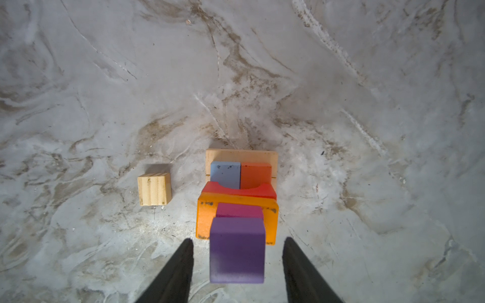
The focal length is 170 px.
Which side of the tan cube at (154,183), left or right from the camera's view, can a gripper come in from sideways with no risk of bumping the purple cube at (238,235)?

left

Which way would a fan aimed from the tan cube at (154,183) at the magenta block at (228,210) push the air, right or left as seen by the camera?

right

